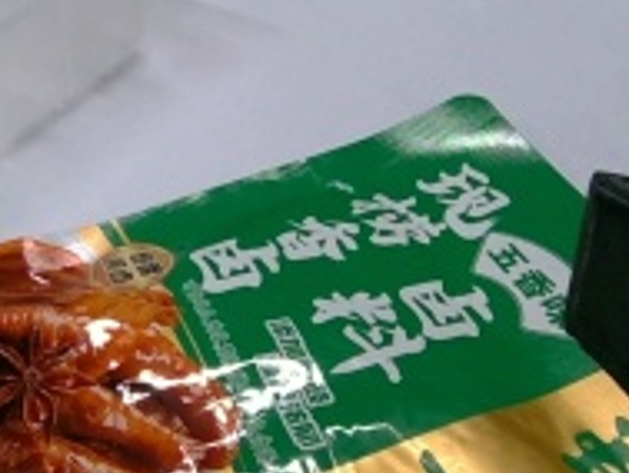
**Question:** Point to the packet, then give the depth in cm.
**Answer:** 294,394, 17.8 centimetres

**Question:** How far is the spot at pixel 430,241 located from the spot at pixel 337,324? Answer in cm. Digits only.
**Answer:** 4.6

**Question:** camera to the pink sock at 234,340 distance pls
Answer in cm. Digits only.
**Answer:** Not in this picture

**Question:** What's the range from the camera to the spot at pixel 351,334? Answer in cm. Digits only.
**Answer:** 19.2

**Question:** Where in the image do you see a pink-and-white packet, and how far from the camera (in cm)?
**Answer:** Pink-and-white packet not found

